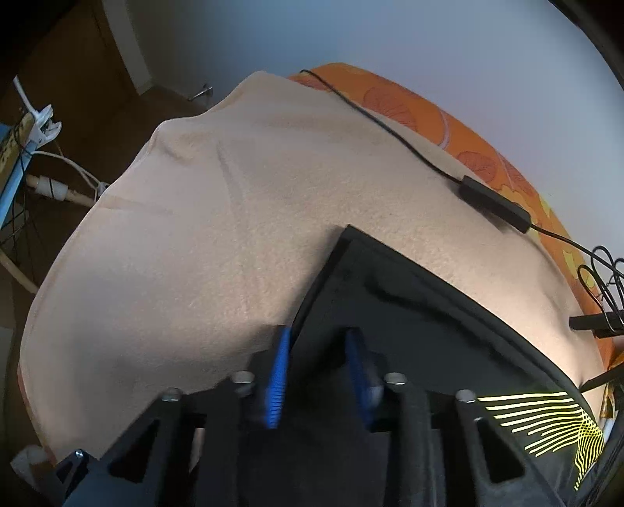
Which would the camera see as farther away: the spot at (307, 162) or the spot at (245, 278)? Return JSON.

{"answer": "spot at (307, 162)"}

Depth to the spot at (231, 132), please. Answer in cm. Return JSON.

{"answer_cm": 17.7}

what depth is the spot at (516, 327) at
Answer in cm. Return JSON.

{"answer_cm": 13.2}

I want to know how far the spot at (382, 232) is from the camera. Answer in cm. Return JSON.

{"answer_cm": 15.1}

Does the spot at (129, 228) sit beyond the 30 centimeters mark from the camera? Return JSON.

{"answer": false}

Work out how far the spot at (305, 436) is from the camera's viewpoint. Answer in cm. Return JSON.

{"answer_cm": 10.6}

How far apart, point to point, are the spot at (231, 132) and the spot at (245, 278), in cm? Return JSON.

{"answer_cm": 13.2}

